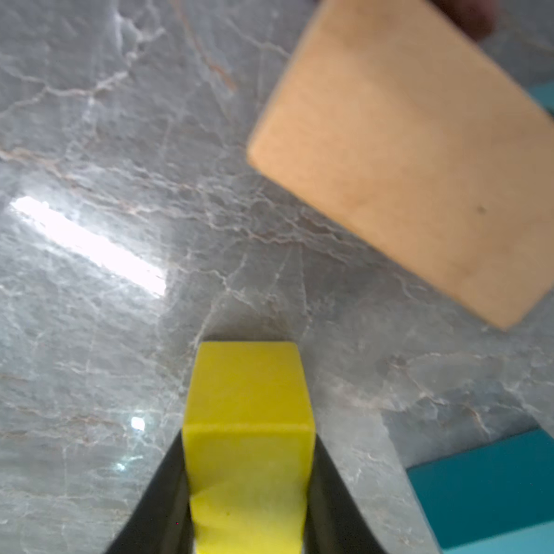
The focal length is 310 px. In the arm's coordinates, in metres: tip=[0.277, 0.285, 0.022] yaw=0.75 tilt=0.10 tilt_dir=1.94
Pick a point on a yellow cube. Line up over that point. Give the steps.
Yellow cube: pixel (249, 431)
Spot straight below the gripper: (246, 450)
Error right in the picture ≈ 0.000 m
Error up in the picture ≈ 0.027 m
Picture right, in the arm's axes = (cos(yaw), sin(yaw)) = (cos(0.75), sin(0.75)) = (0.732, 0.682)
Picture up, in the arm's axes = (-sin(yaw), cos(yaw)) = (-0.682, 0.732)
Move = error right × picture right + error up × picture up = 0.000 × (0.732, 0.682) + 0.027 × (-0.682, 0.732) = (-0.018, 0.020) m
Target = tip + move = (0.277, 0.285) + (-0.018, 0.020) = (0.259, 0.305) m
Length of the move = √((-0.018)² + 0.020²) = 0.027 m
Lined up already (within 0.02 m)? 0.027 ≥ 0.02, so no
